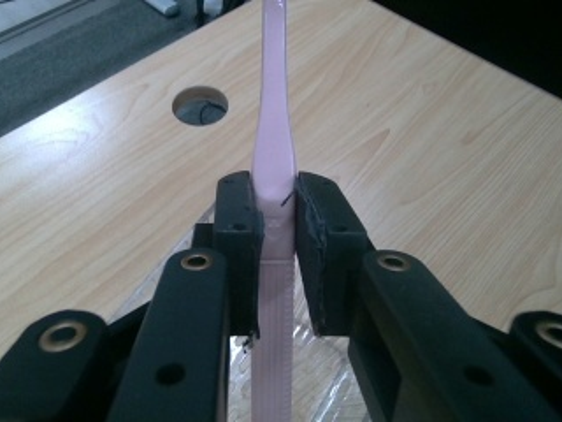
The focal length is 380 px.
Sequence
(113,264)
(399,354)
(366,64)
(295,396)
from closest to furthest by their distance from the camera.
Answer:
(399,354)
(295,396)
(113,264)
(366,64)

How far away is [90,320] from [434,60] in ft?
1.344

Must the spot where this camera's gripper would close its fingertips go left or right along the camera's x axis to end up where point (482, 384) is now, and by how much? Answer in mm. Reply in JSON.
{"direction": "right", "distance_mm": 27}

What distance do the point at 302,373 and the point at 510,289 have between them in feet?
0.503

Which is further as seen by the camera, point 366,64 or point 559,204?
point 366,64

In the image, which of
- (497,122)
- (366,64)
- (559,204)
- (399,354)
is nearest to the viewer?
(399,354)

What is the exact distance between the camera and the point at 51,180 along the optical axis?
27.6 centimetres

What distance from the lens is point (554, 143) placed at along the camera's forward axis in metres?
0.344

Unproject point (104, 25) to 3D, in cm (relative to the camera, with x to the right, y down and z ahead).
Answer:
(-62.8, -66.0, 130.1)

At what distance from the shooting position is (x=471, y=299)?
0.858ft

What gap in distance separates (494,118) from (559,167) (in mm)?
65

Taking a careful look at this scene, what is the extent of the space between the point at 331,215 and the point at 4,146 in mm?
311

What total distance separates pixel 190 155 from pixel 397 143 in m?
0.171

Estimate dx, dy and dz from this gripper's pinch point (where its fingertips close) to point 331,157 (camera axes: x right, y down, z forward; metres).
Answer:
(0.039, -0.045, 0.200)

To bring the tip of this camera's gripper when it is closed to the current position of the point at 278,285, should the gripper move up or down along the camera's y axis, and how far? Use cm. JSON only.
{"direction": "down", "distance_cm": 1.8}

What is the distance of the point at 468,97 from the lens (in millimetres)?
364

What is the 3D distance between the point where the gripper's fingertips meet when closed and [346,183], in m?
0.196

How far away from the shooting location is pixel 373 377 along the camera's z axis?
0.247ft

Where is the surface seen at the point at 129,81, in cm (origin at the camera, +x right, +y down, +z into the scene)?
(-13.9, -11.8, 33.6)

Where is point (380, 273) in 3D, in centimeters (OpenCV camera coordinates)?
(1.9, 1.2, 7.5)

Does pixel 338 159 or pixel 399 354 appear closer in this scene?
pixel 399 354

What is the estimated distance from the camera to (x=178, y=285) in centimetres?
6.8

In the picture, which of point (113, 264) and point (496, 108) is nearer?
point (113, 264)

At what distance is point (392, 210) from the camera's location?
29.1 centimetres

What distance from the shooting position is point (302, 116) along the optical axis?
0.332 meters

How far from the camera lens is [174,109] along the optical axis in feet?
1.078

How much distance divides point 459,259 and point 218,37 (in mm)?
297
